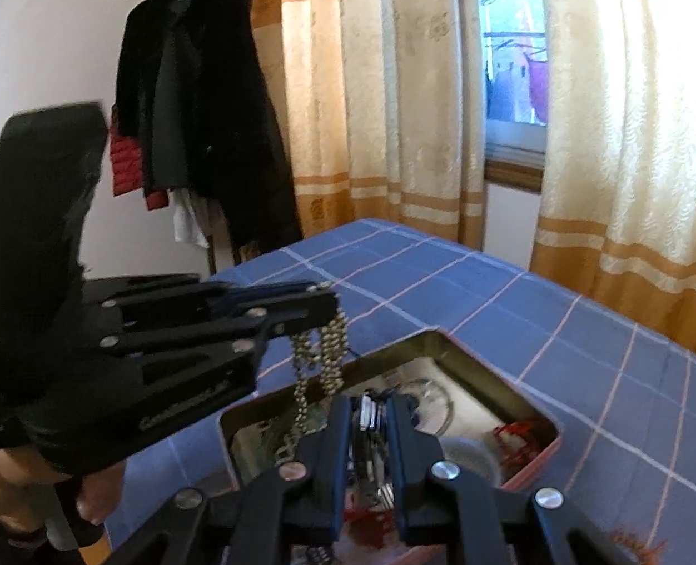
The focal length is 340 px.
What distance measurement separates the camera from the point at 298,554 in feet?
0.518

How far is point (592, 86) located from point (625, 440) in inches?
25.46

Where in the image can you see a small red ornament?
(639, 543)

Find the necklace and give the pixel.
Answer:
(319, 363)

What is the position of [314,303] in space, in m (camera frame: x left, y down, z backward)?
(0.016, 0.010, -0.160)

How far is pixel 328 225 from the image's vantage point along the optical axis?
3.794 feet

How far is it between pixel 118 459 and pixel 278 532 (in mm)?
55

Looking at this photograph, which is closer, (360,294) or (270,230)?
(360,294)

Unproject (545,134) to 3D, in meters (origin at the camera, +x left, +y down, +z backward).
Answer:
(-0.491, -0.392, -0.703)

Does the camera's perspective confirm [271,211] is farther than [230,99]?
Yes

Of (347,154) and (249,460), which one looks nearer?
(249,460)

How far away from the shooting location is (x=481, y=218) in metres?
0.845

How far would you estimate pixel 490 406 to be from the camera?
24.1cm

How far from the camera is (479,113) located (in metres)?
0.700

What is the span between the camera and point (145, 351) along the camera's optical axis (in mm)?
97

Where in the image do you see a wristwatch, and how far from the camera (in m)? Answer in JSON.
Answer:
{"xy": [366, 429], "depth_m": 0.106}

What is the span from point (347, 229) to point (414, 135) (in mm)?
329

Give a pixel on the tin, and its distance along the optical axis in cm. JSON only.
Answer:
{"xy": [486, 374], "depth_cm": 23.6}

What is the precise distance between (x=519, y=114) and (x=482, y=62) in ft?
2.116

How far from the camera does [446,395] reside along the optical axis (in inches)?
10.32

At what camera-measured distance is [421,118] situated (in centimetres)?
72.2
